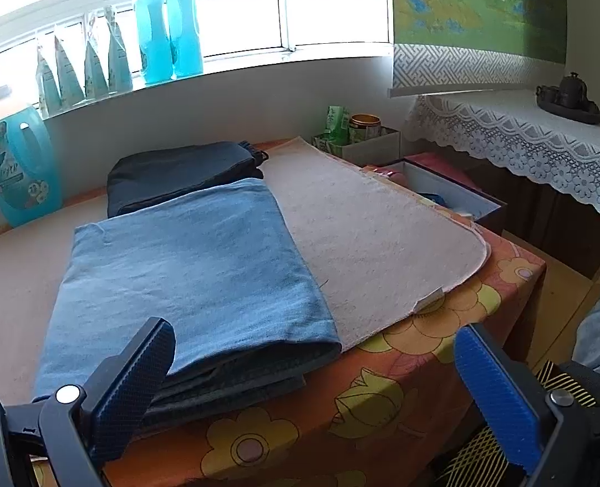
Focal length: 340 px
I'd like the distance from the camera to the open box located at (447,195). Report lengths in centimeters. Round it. Around 68 cm.
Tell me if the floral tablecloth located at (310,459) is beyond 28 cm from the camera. No.
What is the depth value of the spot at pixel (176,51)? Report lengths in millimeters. Around 654 mm.
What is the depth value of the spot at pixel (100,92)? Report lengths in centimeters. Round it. Around 64 cm.
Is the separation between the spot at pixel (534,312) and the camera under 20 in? Yes.
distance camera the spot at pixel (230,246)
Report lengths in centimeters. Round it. Around 31 cm.
